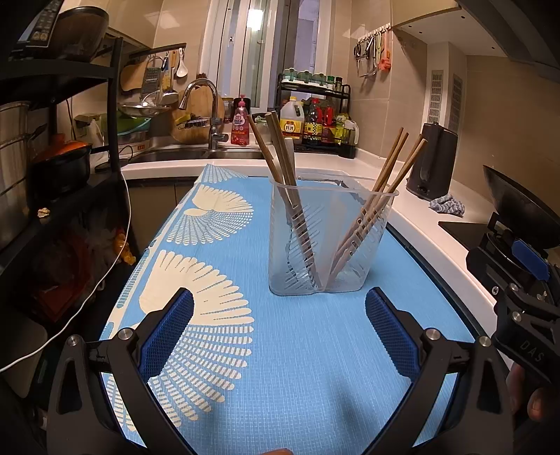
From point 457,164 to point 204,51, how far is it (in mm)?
1512

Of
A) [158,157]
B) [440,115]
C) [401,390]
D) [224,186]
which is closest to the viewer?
[401,390]

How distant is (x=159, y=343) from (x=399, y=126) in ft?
3.415

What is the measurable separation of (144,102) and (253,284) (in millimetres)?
1182

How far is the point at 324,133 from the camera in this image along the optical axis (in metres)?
1.067

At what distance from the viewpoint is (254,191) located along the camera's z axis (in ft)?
1.920

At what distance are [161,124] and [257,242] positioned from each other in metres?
1.078

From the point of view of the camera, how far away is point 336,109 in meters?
1.092

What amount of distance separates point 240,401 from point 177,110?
127.3 centimetres

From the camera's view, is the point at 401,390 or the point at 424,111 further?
the point at 424,111

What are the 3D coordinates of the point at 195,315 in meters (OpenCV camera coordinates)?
(-0.104, 0.107, 0.231)

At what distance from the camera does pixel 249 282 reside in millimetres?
297

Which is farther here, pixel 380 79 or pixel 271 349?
pixel 380 79

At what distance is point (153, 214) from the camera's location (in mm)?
716

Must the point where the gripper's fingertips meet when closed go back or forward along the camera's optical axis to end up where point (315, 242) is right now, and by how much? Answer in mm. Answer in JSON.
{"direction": "forward", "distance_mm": 124}

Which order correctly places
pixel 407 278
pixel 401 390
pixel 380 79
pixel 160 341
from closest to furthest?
pixel 160 341 → pixel 401 390 → pixel 407 278 → pixel 380 79

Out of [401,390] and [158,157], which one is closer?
[401,390]

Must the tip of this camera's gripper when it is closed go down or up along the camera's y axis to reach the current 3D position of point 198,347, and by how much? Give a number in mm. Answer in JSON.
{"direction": "down", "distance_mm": 95}

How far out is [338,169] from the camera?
747 mm

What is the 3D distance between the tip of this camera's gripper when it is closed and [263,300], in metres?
0.156

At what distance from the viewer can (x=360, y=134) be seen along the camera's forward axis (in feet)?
3.201

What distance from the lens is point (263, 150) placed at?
0.661 ft

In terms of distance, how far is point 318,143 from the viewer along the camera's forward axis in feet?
3.516

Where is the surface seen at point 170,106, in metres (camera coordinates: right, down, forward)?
(-0.591, -0.652, 0.920)

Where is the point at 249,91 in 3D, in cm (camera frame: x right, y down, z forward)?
(-19.0, -84.2, 112.8)

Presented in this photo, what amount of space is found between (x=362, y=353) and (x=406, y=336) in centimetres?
17.6

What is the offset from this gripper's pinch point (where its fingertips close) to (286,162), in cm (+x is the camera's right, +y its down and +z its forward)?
(0.5, -9.5, 6.4)
